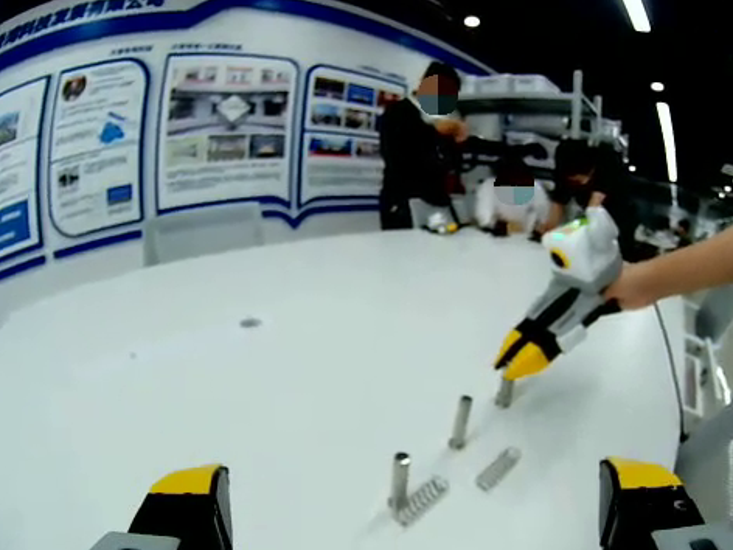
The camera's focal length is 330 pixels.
Operator: Say the depth of pixel (558, 529).
A) 10.5 centimeters B) 6.6 centimeters C) 16.7 centimeters D) 4.2 centimeters
Robot: C)
Operator: From where the camera stands, is the worktop at (216, 382) or pixel (410, 33) closer?
A) the worktop at (216, 382) B) pixel (410, 33)
Robot: A)
Operator: does pixel (269, 456) sit closer to the lens than pixel (267, 396) does
A) No B) Yes
Robot: B)
Operator: Length of the straight line joining the worktop at (216, 382) and pixel (558, 529)?
A) 21.8 centimeters B) 39.2 centimeters
Robot: B)
Operator: What's the distance to pixel (545, 111) from the camera position?
A) 451.6 centimeters B) 224.0 centimeters
Robot: B)
Operator: Checking: how far is pixel (410, 33) from pixel (677, 415)?
A) 321.4 centimeters B) 223.0 centimeters
Robot: A)
Operator: quick q: pixel (677, 415) under 20 centimeters from the cam?
A) Yes B) No
Robot: B)
Operator: Calculate the distance from pixel (191, 384) to pixel (269, 456).
A) 4.5 centimeters B) 30.8 centimeters C) 16.2 centimeters D) 8.5 centimeters
Robot: C)
